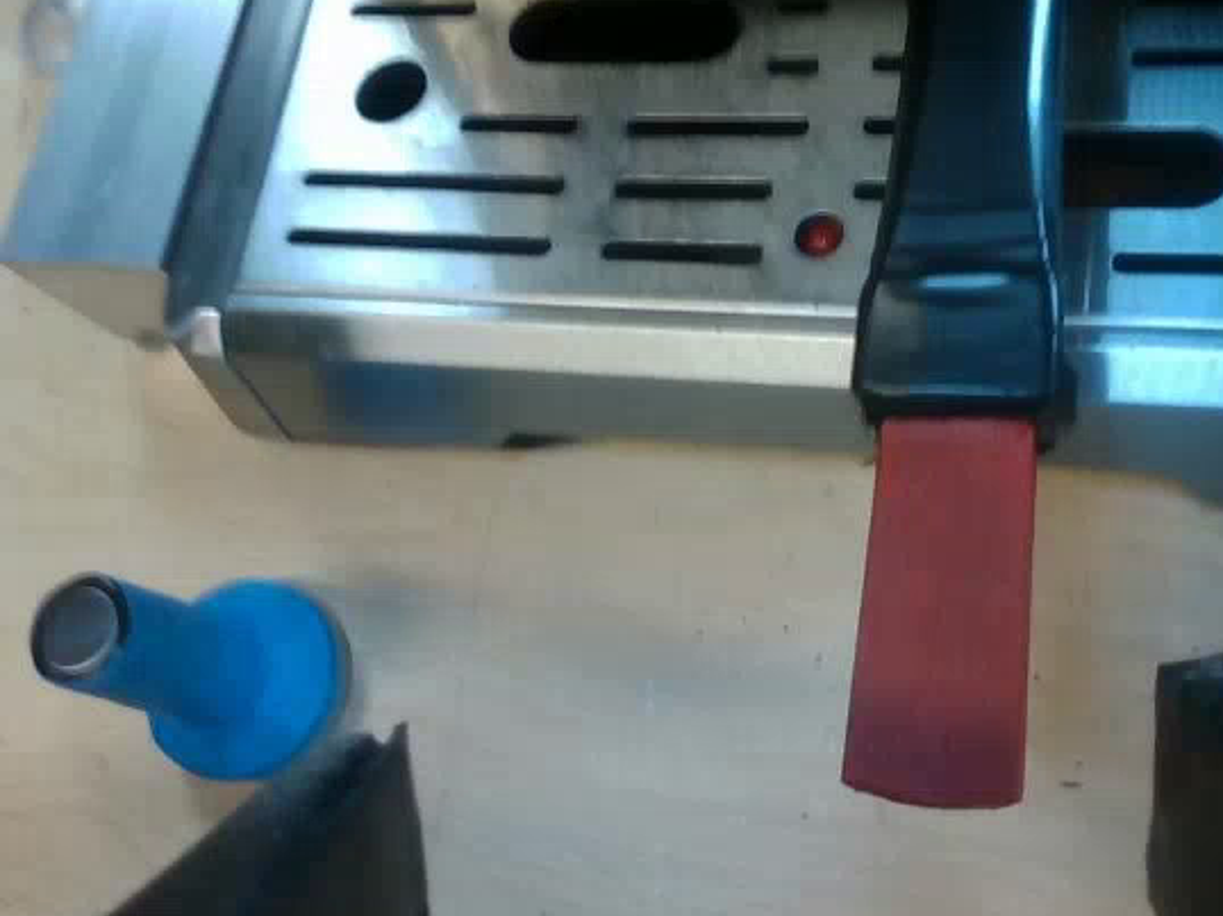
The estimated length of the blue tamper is 0.07 m.
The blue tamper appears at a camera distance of 0.32 m.
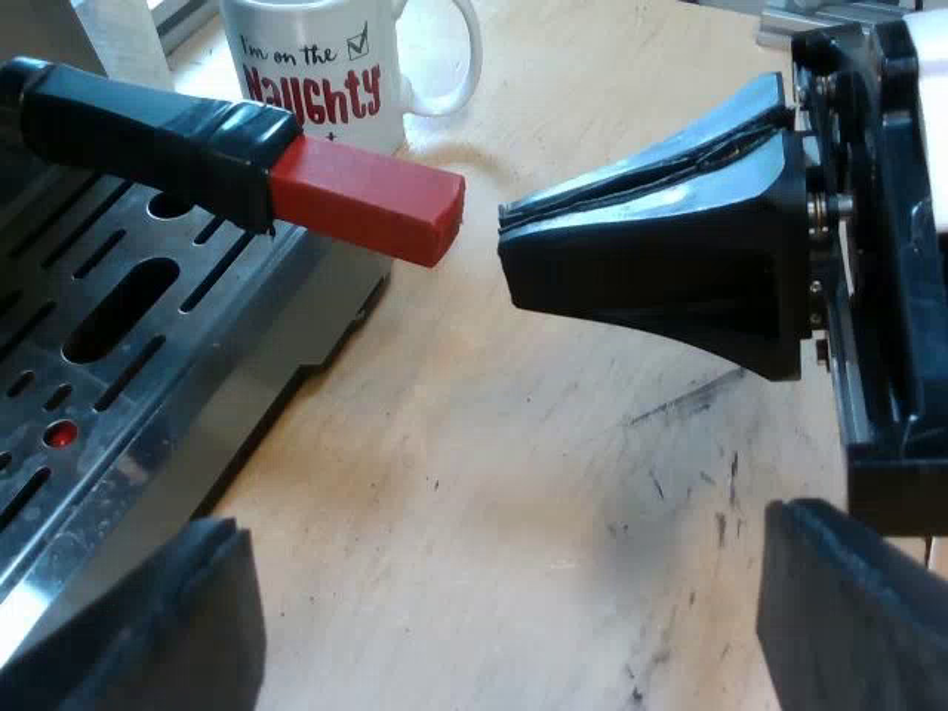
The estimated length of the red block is 0.05 m.
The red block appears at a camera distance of 0.22 m.
